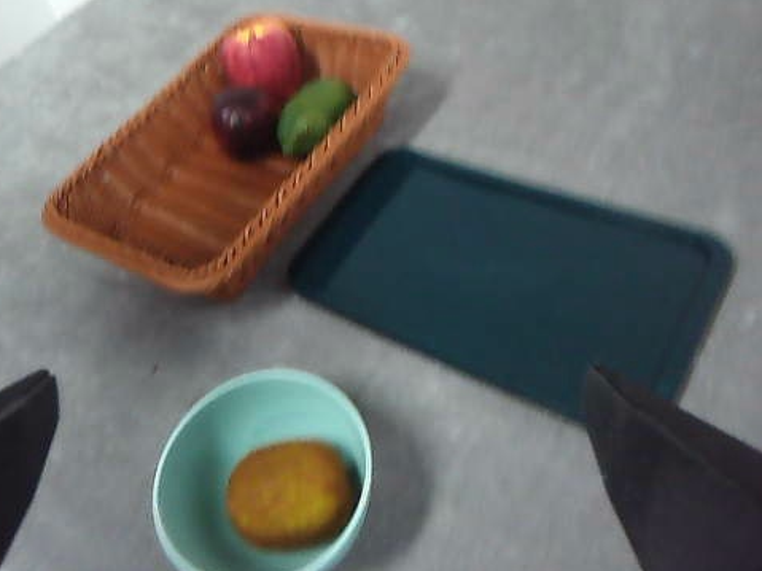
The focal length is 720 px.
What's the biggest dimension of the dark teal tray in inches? Around 10.5in.
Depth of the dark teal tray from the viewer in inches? Around 19.0in.
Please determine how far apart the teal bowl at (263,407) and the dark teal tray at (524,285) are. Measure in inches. Around 7.6in.
